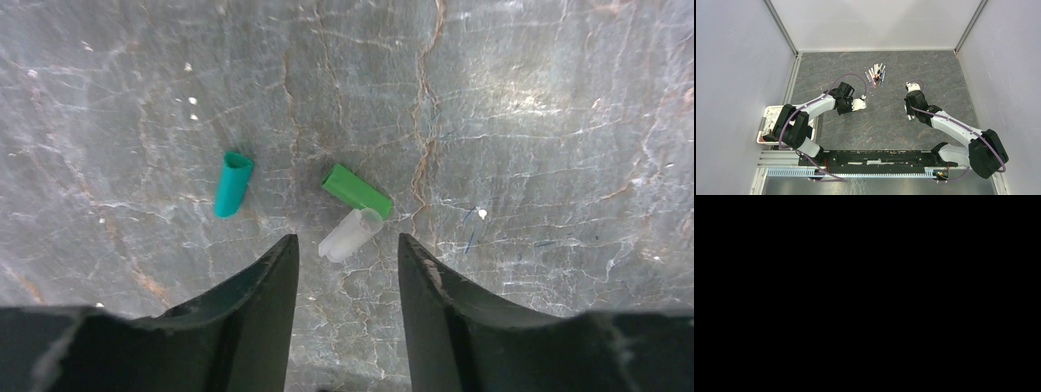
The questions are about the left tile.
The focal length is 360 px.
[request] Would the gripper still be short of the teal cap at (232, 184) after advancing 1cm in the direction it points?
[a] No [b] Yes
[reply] b
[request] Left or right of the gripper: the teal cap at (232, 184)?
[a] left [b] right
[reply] a
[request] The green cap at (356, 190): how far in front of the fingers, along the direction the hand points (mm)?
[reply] 16mm
